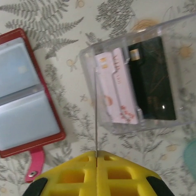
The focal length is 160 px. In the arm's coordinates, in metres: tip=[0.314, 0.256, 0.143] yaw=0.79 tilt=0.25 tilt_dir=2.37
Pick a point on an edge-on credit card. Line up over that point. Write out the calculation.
Edge-on credit card: pixel (96, 122)
Going straight down, the gripper lands at: (94, 106)
Gap right in the picture ≈ 0.003 m
Gap up in the picture ≈ -0.023 m
Picture right, in the arm's axes = (cos(yaw), sin(yaw)) = (cos(0.79), sin(0.79)) = (0.704, 0.710)
Picture up, in the arm's axes = (-sin(yaw), cos(yaw)) = (-0.710, 0.704)
Move = gap right * picture right + gap up * picture up = 0.003 * (0.704, 0.710) + (-0.023) * (-0.710, 0.704) = (0.018, -0.014) m
New position = tip + move = (0.314, 0.256) + (0.018, -0.014) = (0.332, 0.242) m
Distance to move = sqrt(0.018^2 + (-0.014)^2) = 0.023 m
Lined up already (within 0.02 m)? 0.023 >= 0.02, so no
